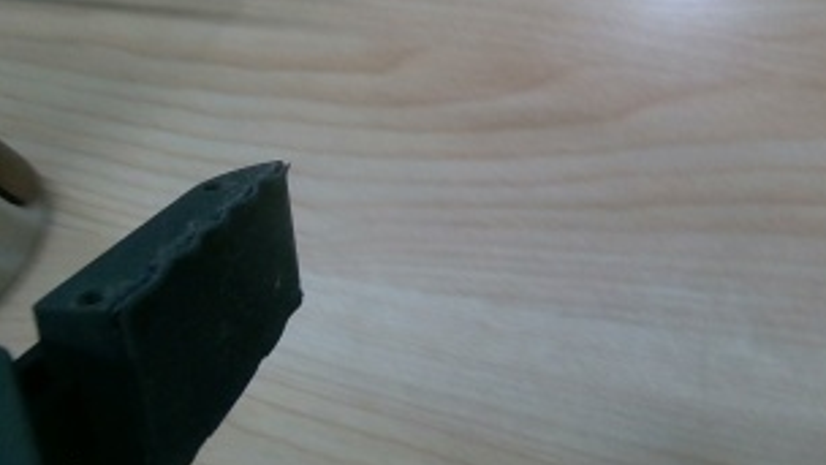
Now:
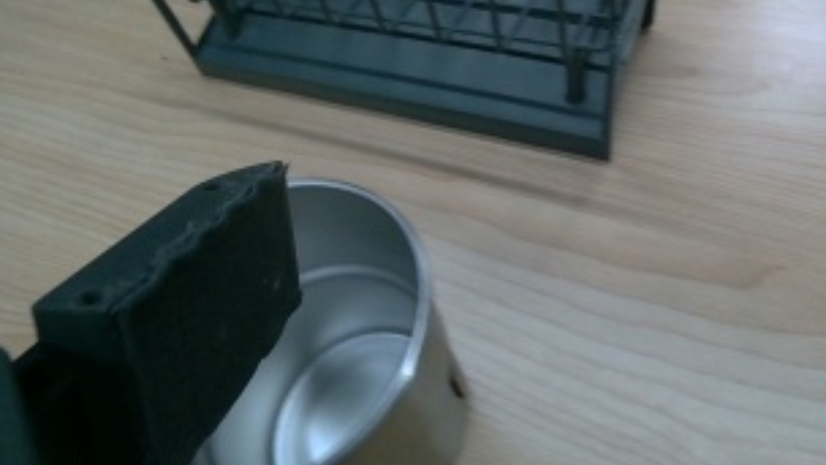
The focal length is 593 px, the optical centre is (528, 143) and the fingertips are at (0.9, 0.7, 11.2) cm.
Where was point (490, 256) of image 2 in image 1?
[112, 79]
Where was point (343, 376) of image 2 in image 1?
out of view
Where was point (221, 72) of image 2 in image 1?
out of view
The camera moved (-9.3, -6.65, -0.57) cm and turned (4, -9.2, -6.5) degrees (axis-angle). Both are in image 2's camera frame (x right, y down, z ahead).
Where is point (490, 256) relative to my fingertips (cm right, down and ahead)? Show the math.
In image 1: (112, 79)
Lens distortion: small
With the camera's turn undone = (112, 79) rotated by (-4, 9.2, 6.5) degrees = (249, 87)
Shift in x = 249 − 490 = -241 px
Pixels from centre = 249 − 528 = -279 px
Depth = (focal length × move right − pixels from centre × move ahead) ÷ shift = (593 × (-9.3) − (-279) × (-0.57)) ÷ (-241) = (-5514.9 − 159.03) ÷ (-241) = -5673.93 ÷ (-241) = 23.5 cm
Right of the camera = (x − centre x) × depth ÷ focal length = (490 − 528) × 23.5 ÷ 593 = -1.5 cm
Down from the camera = (y − centre y) × depth ÷ focal length = (256 − 143) × 23.5 ÷ 593 = 4.5 cm
From the fingertips = (right, down, depth) − fingertips = (-1.5, 4.5, 23.5) − (0.9, 0.7, 11.2) = (-2.4, 3.8, 12.3) cm
Is that point where the fingertips would close? no
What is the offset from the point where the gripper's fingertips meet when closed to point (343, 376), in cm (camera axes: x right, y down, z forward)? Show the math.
In image 1: out of view, so can't triangulate
Estimated depth ≈ 19.3 cm
Right of the camera = (x − centre x) × depth ÷ focal length = (343 − 528) × 19.3 ÷ 593 = -6.0 cm
Down from the camera = (y − centre y) × depth ÷ focal length = (376 − 143) × 19.3 ÷ 593 = 7.6 cm
From the fingertips = (right, down, depth) − fingertips = (-6.0, 7.6, 19.3) − (0.9, 0.7, 11.2) = (-6.9, 6.9, 8.1) cm
Is that point where the fingertips would close? no
